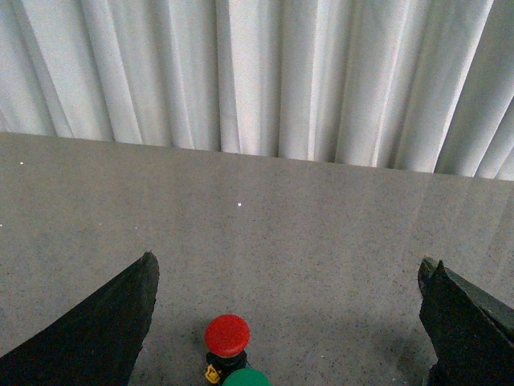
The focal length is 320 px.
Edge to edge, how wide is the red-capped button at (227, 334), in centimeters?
3.7 cm or so.
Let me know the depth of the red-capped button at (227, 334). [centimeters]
Estimated at 26.8 cm.
